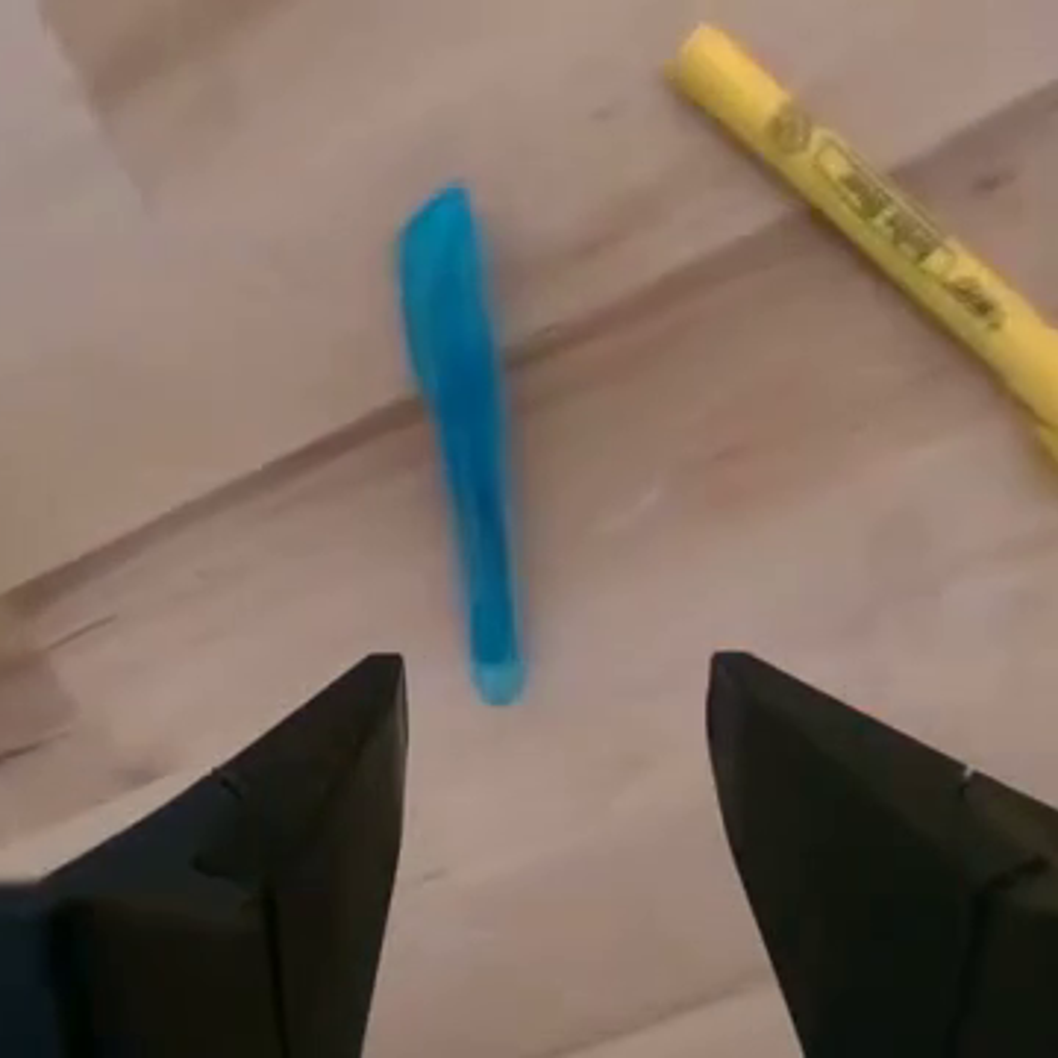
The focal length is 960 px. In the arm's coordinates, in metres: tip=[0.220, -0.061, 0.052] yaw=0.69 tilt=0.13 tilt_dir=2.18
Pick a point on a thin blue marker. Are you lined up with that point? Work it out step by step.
Thin blue marker: at (465, 474)
Spot straight below the gripper: (532, 566)
Offset right in the picture ≈ -0.012 m
Offset up in the picture ≈ 0.018 m
Picture right, in the arm's axes = (cos(yaw), sin(yaw)) = (cos(0.69), sin(0.69)) = (0.771, 0.637)
Picture up, in the arm's axes = (-sin(yaw), cos(yaw)) = (-0.637, 0.771)
Move = offset right × picture right + offset up × picture up = -0.012 × (0.771, 0.637) + 0.018 × (-0.637, 0.771) = (-0.021, 0.006) m
New position = tip + move = (0.220, -0.061) + (-0.021, 0.006) = (0.199, -0.055) m
Length of the move = √((-0.021)² + 0.006²) = 0.022 m
Lined up (within 0.02 m)? 0.022 ≥ 0.02, so no
